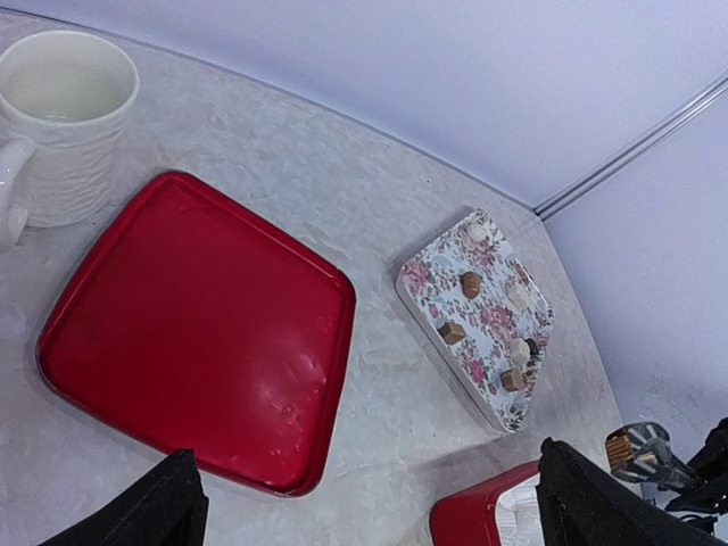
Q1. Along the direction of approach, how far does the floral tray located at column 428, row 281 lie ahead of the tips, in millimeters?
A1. It's 317 mm.

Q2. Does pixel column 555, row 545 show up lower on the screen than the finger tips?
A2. Yes.

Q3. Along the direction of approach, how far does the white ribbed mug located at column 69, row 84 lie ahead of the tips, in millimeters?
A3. It's 165 mm.

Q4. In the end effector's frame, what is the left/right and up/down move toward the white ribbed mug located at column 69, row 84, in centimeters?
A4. The gripper should go 19.3 cm to the left and 11.3 cm up.

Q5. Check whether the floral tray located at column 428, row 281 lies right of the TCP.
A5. Yes.

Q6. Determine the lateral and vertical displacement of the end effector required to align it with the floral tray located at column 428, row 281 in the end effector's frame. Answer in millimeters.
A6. To line the gripper up with the floral tray located at column 428, row 281 in its own frame, it should move 68 mm to the right and 108 mm down.

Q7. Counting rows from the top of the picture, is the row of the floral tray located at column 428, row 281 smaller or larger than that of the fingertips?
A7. The row number is smaller for the floral tray located at column 428, row 281.

